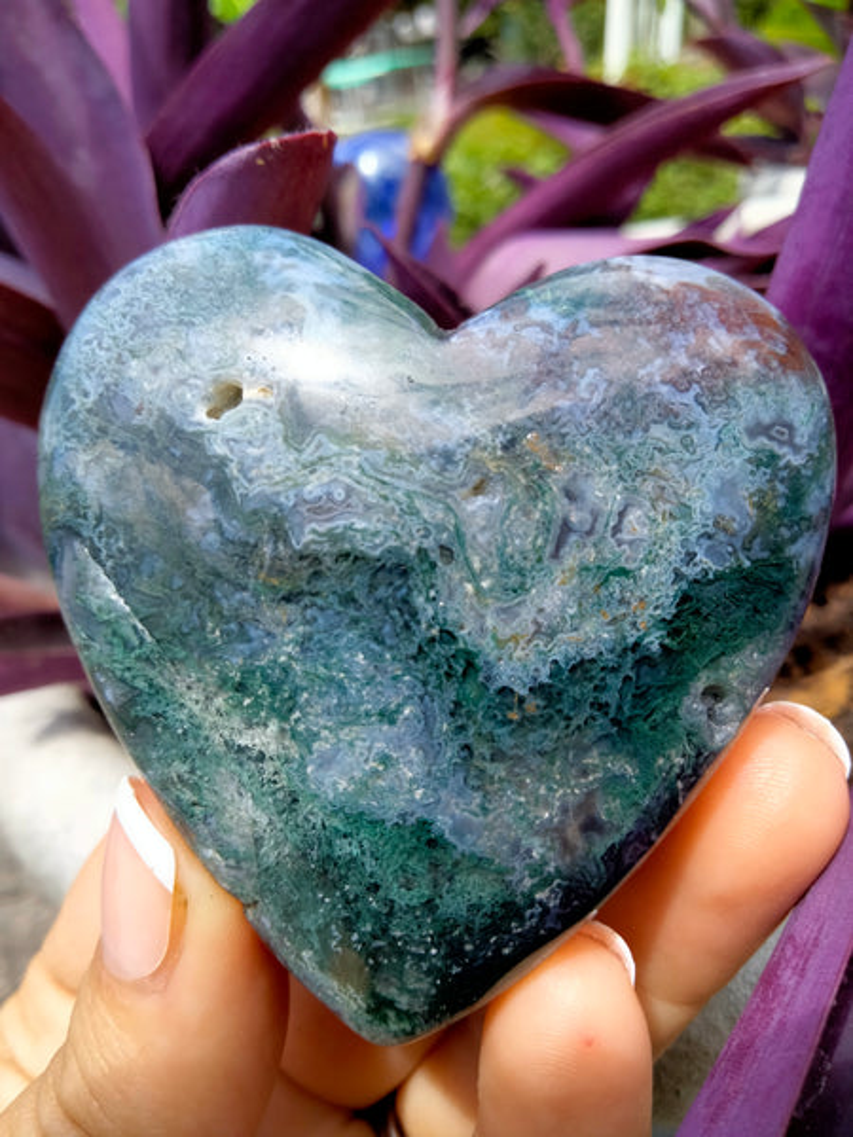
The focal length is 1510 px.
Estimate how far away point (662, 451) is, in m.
0.142
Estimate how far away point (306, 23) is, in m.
0.191
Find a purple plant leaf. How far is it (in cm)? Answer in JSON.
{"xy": [628, 158], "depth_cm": 23.0}
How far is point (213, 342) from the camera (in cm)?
14.5
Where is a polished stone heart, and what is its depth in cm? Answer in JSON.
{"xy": [429, 586], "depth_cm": 14.2}
